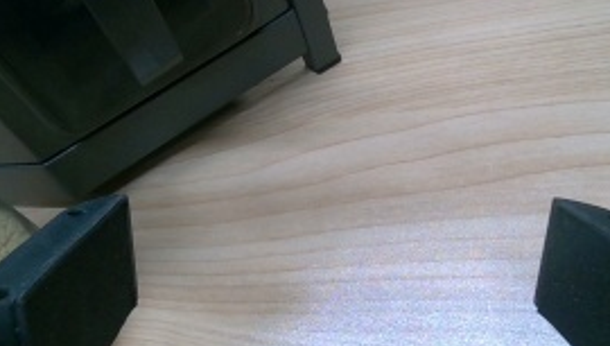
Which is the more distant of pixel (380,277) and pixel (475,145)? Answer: Pixel (475,145), I'd say.
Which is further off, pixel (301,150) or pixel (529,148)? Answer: Probably pixel (301,150).
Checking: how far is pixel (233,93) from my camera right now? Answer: About 0.235 meters from the camera.
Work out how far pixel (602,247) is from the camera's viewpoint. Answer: Roughly 0.082 meters.
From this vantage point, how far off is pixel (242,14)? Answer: Looks like 0.213 meters.
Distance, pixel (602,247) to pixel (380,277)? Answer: Around 0.085 meters, point to point.
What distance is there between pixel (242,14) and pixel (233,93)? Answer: That's roughly 0.038 meters.
